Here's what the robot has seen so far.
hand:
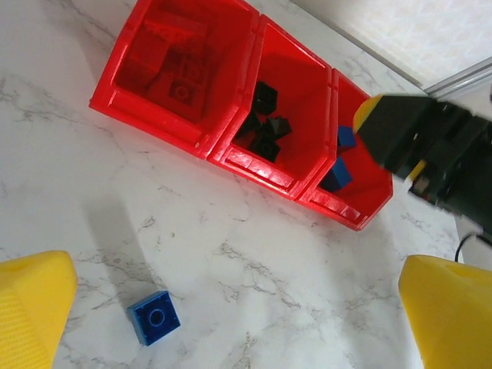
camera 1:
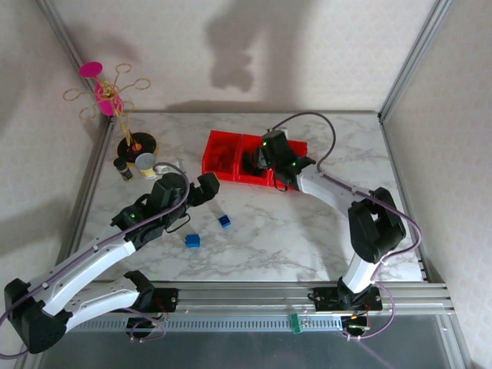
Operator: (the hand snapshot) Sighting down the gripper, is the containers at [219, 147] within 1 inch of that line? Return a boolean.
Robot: False
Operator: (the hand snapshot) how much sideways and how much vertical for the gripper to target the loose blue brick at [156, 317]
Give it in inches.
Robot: Left 2.7 inches / down 6.6 inches.
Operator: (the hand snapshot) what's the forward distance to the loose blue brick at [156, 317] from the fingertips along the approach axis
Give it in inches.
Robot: About 4.1 inches.
